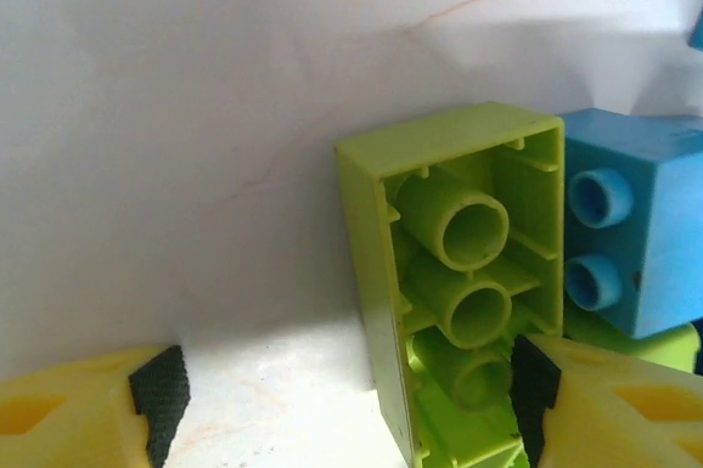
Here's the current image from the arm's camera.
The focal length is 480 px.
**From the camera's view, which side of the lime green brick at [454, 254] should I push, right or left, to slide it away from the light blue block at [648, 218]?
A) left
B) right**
B) right

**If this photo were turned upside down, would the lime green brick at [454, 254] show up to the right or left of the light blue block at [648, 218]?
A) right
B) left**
A) right

